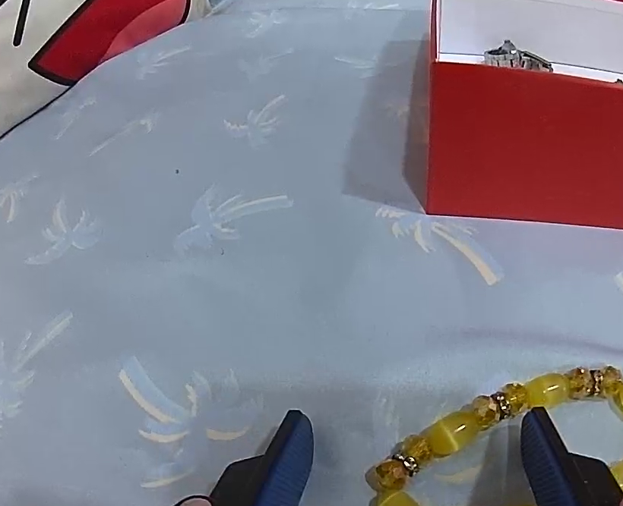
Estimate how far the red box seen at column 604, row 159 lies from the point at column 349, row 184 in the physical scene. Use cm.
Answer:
roughly 10.7 cm
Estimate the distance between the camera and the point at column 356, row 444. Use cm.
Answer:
roughly 12.1 cm
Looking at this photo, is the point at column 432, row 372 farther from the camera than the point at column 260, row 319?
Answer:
no
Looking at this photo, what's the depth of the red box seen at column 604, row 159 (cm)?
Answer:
roughly 14.3 cm
